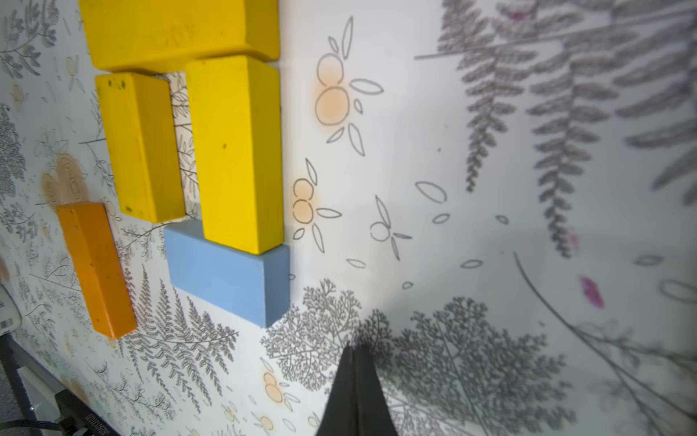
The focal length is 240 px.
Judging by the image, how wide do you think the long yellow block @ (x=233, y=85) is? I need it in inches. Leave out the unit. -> 1.3
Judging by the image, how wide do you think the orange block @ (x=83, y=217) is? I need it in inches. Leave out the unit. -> 1.1
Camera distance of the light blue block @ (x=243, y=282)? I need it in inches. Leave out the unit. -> 3.8
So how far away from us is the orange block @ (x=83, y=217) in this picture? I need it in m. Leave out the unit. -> 0.153
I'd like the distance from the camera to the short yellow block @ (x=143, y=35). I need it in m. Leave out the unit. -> 0.090
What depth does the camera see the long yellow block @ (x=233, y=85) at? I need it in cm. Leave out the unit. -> 7.8
